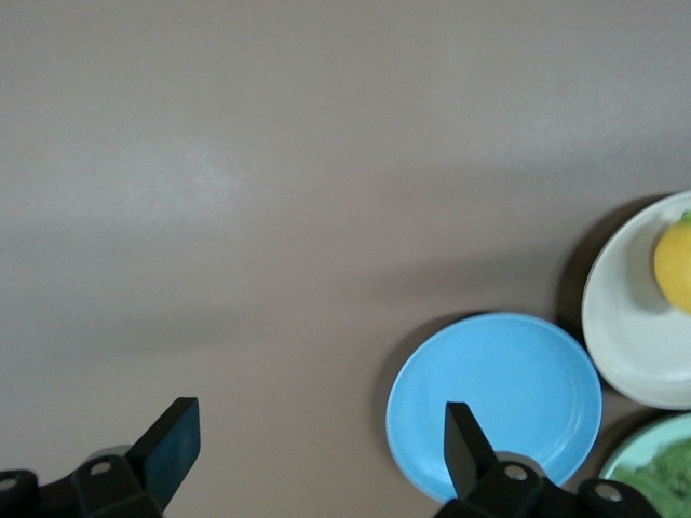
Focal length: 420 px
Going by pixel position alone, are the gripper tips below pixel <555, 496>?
no
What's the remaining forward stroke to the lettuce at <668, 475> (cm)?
23.0
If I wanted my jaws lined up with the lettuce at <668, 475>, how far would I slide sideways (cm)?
right by 32.3
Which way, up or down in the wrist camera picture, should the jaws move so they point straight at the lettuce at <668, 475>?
down
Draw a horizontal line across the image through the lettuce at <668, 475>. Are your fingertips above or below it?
above
